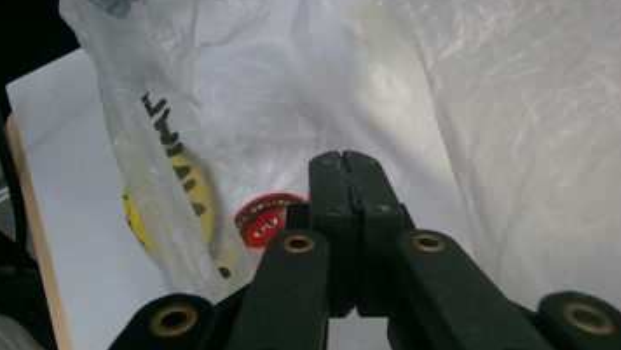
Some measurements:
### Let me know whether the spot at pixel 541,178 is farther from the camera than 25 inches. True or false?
False

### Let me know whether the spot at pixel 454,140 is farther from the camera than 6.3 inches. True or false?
True

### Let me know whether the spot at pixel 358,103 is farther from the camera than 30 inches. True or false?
False

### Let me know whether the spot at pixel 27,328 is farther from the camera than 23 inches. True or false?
False

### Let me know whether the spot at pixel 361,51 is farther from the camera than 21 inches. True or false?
False

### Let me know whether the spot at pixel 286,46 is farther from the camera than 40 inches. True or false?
False

